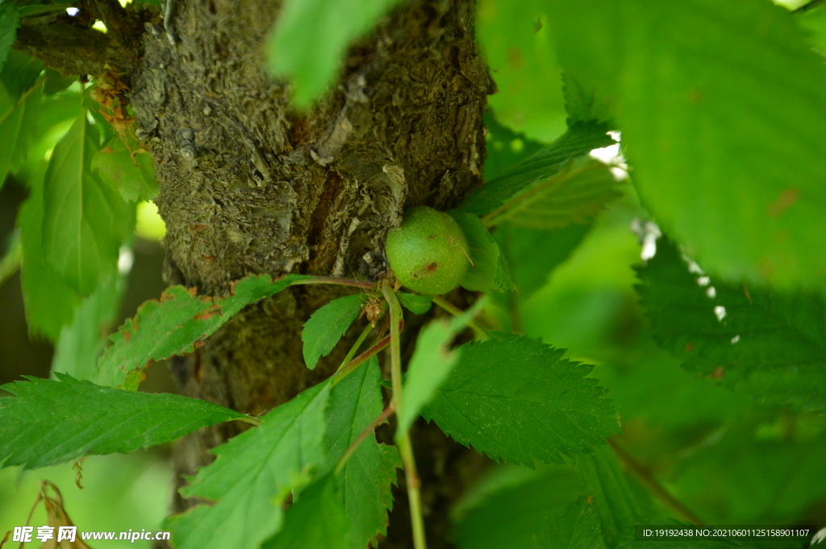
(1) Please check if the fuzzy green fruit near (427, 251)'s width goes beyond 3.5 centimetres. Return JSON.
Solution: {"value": false}
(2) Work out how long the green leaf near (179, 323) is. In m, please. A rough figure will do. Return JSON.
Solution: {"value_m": 0.05}
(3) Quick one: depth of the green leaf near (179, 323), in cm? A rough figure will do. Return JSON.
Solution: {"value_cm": 16}
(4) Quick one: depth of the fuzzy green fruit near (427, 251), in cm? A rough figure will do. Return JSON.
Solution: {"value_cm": 15}
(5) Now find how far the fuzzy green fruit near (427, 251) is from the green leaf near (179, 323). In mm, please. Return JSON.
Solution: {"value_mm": 55}
